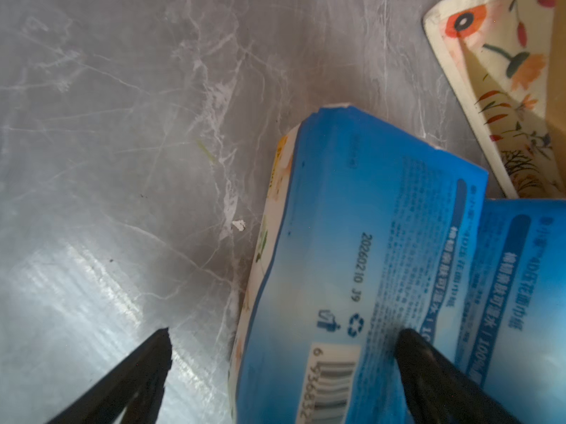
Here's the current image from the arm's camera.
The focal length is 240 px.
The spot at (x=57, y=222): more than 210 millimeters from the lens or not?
No.

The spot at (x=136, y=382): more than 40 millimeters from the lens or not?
Yes.

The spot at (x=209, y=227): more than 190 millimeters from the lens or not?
No.

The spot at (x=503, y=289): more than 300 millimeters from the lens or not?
No.

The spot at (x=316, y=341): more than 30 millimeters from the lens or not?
Yes.

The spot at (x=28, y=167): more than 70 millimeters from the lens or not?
Yes.

